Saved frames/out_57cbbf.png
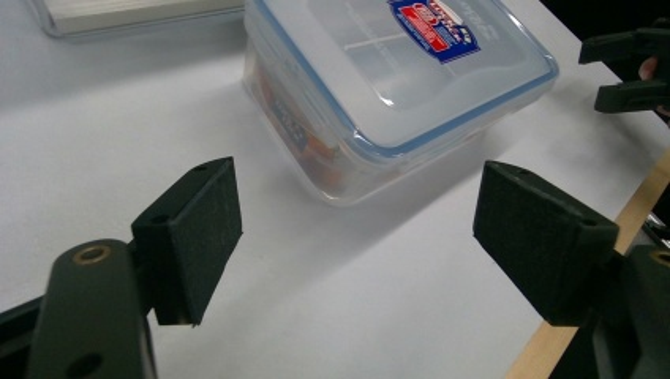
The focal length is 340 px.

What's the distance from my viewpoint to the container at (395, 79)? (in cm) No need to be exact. Depth: 17 cm.
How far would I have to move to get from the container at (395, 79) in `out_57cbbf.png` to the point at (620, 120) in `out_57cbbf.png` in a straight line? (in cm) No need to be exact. Close to 36 cm.
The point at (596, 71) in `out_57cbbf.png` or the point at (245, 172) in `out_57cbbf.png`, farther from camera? It would be the point at (596, 71) in `out_57cbbf.png`.
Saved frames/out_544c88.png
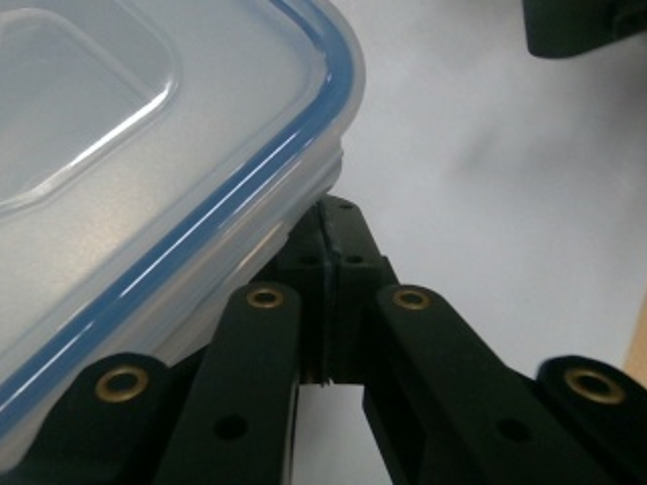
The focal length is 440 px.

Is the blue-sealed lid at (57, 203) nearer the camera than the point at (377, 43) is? yes
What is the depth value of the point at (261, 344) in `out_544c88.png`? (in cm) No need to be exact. 7 cm from the camera.
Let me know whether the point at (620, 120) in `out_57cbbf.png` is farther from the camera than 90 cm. no
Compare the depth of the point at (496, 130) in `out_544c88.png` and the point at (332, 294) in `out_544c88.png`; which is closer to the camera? the point at (332, 294) in `out_544c88.png`
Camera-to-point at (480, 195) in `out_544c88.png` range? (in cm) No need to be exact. That's 16 cm.
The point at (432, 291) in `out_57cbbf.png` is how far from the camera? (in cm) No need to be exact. I'd estimate 20 cm.
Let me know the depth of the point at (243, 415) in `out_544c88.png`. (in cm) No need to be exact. I'd estimate 5 cm.
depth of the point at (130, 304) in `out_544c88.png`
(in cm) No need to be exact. I'd estimate 9 cm.
